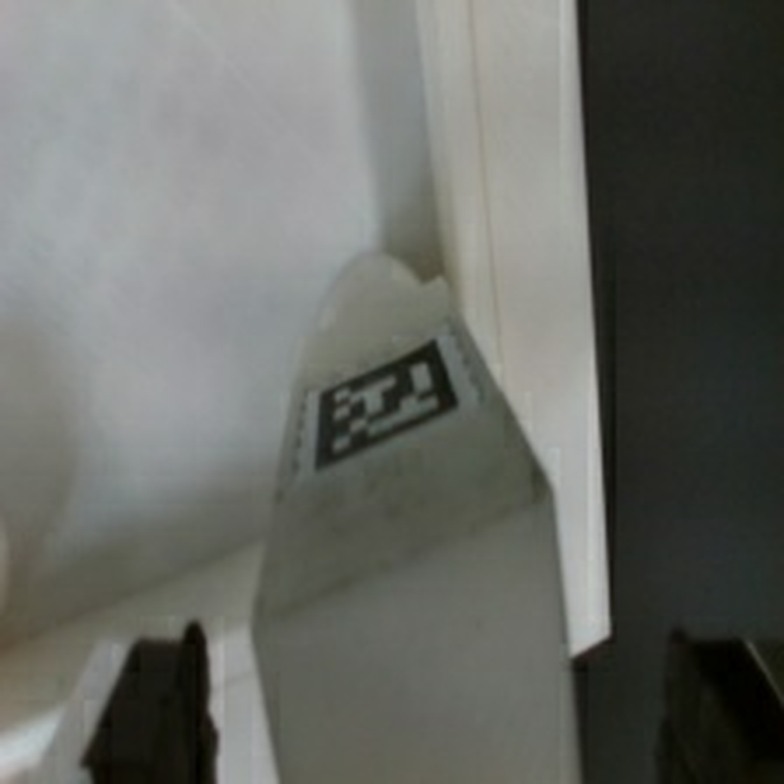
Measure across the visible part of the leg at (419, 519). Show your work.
Real span ≈ 3.5 cm
Edge pixels: (274, 519), (554, 519)
Apparent span = 554 - 274 = 280 px
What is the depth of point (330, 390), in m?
0.098
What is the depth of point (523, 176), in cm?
11.6
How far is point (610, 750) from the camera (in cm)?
17.5
